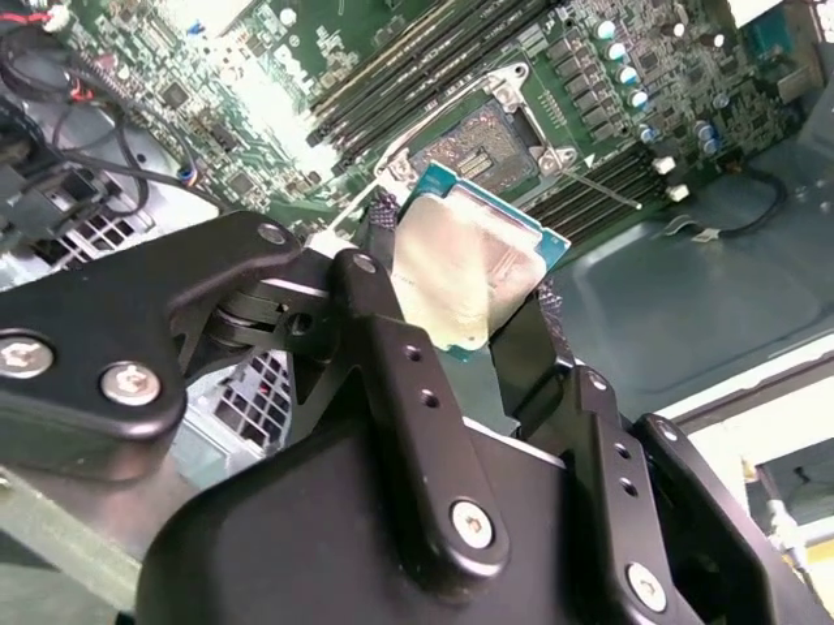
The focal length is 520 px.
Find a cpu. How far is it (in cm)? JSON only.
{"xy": [476, 254], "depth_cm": 14.1}
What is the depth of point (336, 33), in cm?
26.8
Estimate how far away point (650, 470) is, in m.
0.107
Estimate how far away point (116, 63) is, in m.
0.279
